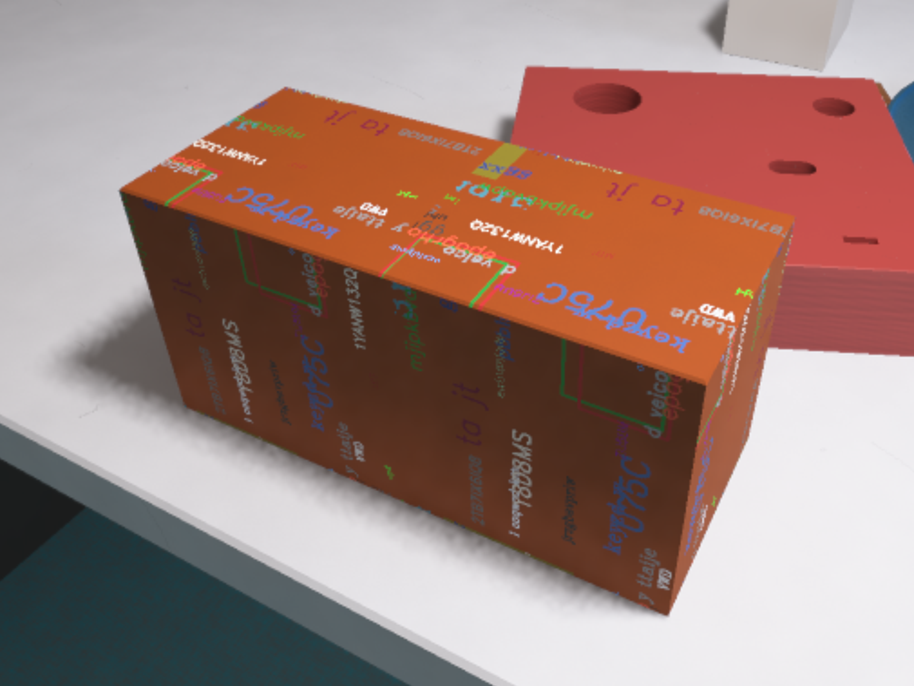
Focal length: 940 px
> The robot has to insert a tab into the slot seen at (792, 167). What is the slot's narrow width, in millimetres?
11
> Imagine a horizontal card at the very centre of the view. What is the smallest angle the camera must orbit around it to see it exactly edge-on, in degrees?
41
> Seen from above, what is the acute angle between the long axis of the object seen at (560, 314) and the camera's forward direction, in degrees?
57
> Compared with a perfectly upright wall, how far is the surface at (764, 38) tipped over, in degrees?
0
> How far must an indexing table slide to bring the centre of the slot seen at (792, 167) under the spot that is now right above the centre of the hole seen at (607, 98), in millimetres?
100
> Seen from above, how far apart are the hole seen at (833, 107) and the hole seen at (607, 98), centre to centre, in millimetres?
107
